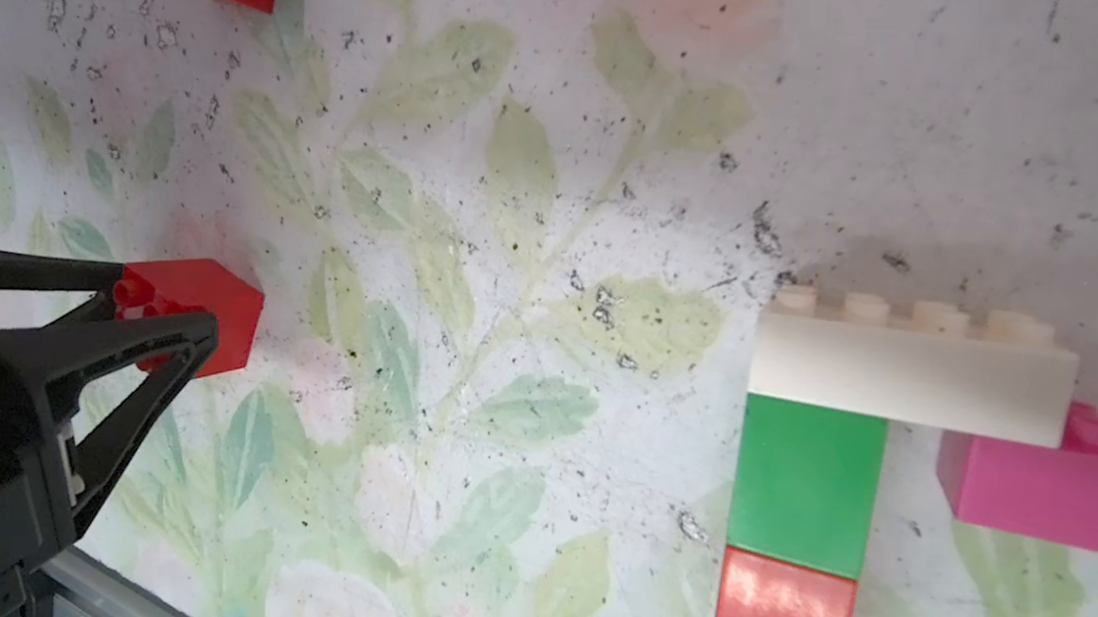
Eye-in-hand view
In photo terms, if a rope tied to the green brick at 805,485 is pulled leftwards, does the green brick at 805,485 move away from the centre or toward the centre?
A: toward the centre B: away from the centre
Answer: A
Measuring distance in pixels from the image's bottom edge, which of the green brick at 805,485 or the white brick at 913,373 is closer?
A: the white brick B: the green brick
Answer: B
